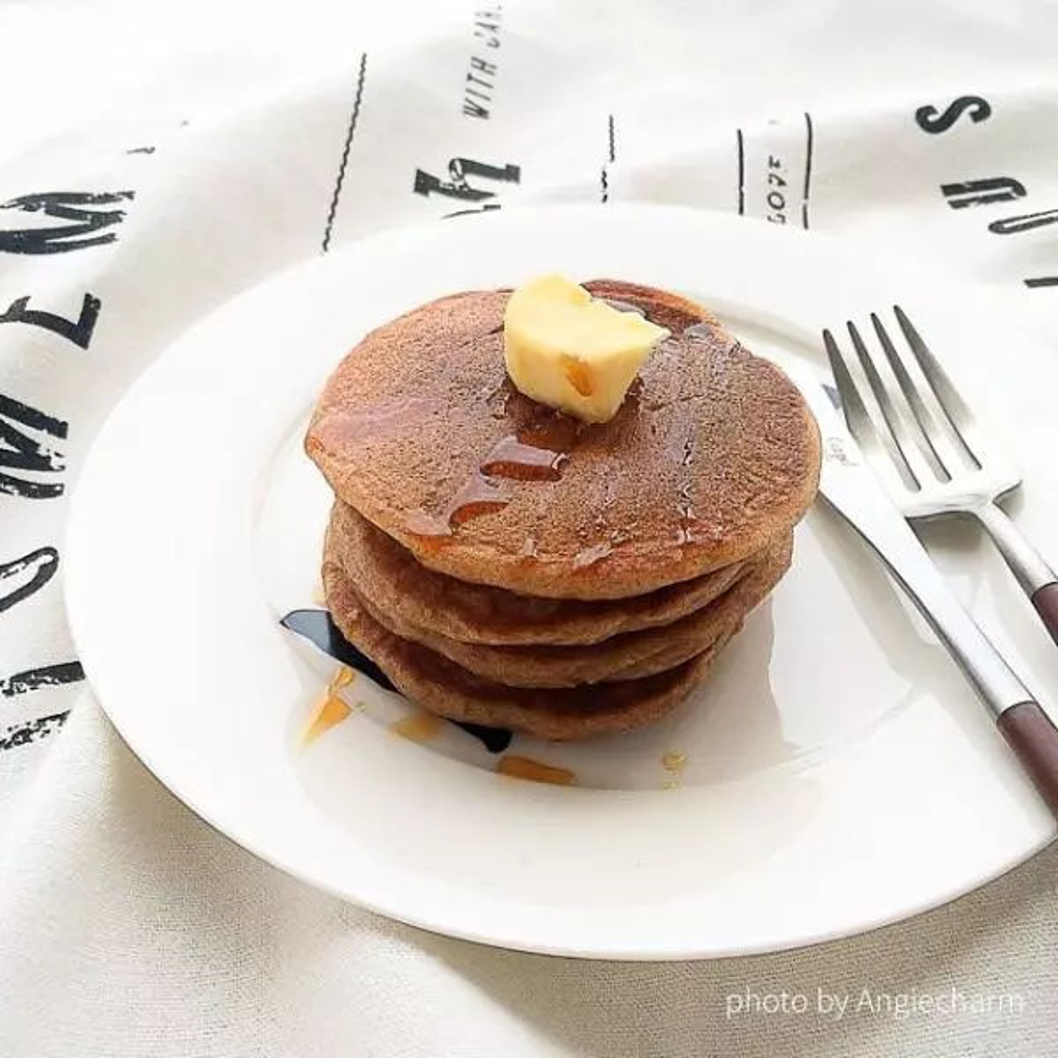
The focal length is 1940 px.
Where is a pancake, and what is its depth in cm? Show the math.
Location: (559, 468)
Edges: (309, 432), (817, 475)
Span in the image = √((817 − 309)² + (475 − 432)²) = 510 px
Physical span ≈ 10.1 cm
Distance = focal length × physical span / span in the image = 1940 × 10.1 / 510 = 38.4 cm
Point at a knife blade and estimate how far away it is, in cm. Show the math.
Location: (901, 551)
Edges: (782, 364), (1007, 706)
Span in the image = √((1007 − 782)² + (706 − 364)²) = 409 px
Physical span ≈ 8.7 cm
Distance = focal length × physical span / span in the image = 1940 × 8.7 / 409 = 41.3 cm
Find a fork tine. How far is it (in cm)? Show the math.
Location: (891, 413)
Edges: (849, 321), (924, 484)
Span in the image = √((924 − 849)² + (484 − 321)²) = 179 px
Physical span ≈ 4.1 cm
Distance = focal length × physical span / span in the image = 1940 × 4.1 / 179 = 44.4 cm
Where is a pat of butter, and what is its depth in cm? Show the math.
Location: (573, 348)
Edges: (506, 311), (632, 379)
Span in the image = √((632 − 506)² + (379 − 311)²) = 143 px
Physical span ≈ 2.8 cm
Distance = focal length × physical span / span in the image = 1940 × 2.8 / 143 = 38.0 cm
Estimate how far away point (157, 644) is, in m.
0.395
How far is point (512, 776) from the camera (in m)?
0.382
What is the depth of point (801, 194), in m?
0.558
